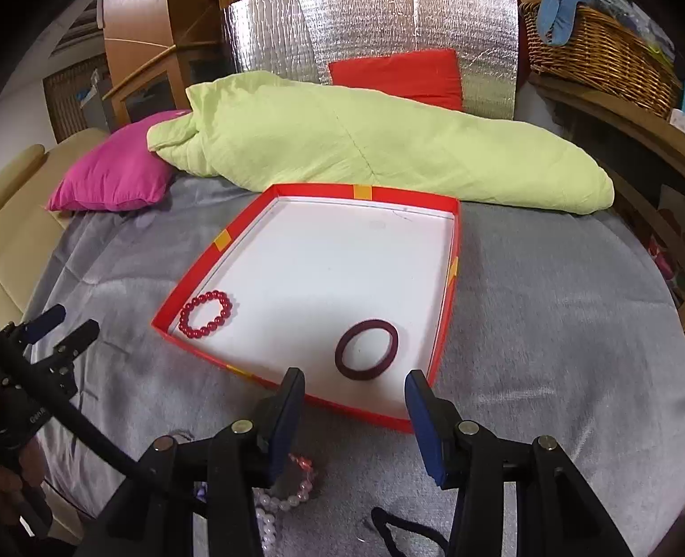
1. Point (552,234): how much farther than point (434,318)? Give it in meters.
0.077
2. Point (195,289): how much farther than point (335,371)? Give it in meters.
0.087
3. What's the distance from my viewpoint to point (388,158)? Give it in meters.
0.365
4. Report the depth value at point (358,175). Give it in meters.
0.385
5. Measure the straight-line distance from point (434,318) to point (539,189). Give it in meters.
0.282
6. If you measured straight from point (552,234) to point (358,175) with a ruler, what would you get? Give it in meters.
0.294
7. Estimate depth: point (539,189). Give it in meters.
0.309
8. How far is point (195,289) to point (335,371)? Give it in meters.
0.195
